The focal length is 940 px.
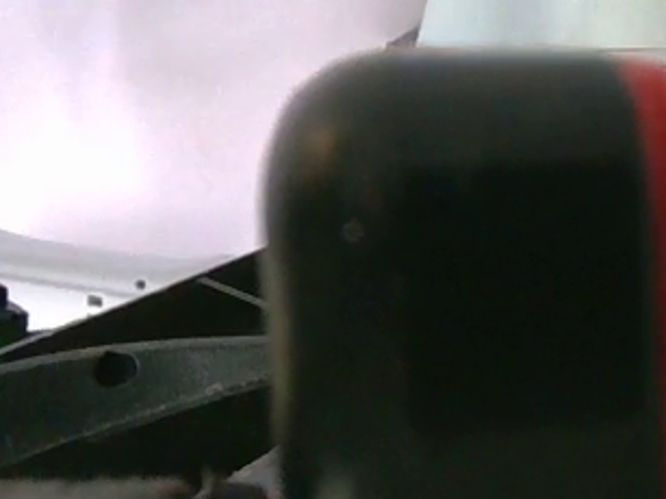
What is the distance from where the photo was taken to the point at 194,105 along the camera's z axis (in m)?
0.814

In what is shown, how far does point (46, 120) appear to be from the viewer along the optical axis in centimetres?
80.3

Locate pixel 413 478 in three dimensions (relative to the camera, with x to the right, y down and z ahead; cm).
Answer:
(0.4, 1.2, 5.1)

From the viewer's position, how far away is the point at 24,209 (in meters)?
0.852

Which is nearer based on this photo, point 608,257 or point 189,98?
point 608,257

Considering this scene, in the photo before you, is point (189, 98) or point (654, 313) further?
point (189, 98)

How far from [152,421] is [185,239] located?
66.9 cm

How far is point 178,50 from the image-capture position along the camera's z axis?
78.1 cm

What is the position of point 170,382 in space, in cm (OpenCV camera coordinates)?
(-3.5, 2.9, 22.1)

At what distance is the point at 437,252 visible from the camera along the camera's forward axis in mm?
48

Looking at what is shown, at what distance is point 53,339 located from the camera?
0.766ft

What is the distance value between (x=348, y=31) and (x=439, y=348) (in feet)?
2.508

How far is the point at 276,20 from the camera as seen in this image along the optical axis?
2.545 ft

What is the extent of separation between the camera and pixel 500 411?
0.160ft
